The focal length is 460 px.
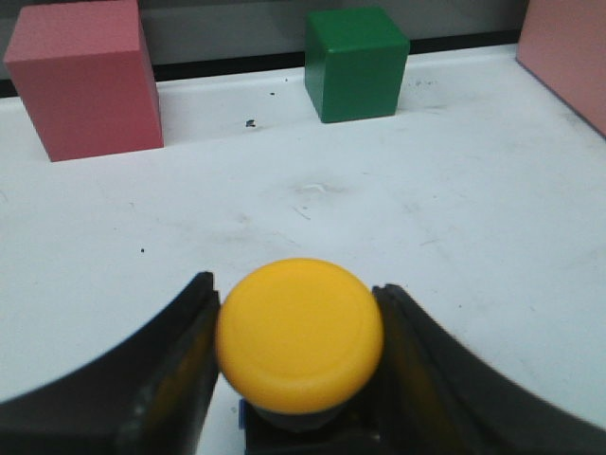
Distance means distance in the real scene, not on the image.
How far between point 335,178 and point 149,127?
106 millimetres

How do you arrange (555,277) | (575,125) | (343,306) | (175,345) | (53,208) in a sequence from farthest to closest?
(575,125), (53,208), (555,277), (343,306), (175,345)

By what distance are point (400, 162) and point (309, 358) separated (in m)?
0.186

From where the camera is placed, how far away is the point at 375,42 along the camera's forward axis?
263 mm

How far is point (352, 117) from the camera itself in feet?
0.947

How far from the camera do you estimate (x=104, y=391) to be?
2.71 inches

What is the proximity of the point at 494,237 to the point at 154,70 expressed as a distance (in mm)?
239

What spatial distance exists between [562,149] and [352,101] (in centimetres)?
12.7

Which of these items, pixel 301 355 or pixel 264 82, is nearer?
pixel 301 355

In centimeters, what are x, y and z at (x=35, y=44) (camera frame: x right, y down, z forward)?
(-12.8, -7.7, 22.3)

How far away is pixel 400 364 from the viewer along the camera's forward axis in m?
0.096

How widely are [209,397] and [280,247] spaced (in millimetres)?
113

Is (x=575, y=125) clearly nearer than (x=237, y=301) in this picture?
No

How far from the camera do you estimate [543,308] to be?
199 millimetres

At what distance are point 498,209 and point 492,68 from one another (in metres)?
0.148

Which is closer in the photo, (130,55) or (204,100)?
(130,55)

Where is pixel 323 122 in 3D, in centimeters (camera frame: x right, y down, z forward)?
(1.2, -5.2, 28.9)

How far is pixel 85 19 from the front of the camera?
0.242 m

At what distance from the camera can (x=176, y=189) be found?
244 millimetres

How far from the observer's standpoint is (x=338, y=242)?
222 millimetres

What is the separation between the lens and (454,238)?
8.90 inches

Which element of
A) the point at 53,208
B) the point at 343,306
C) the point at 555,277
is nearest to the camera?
the point at 343,306

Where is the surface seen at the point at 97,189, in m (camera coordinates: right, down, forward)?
(-0.107, -0.009, 0.242)
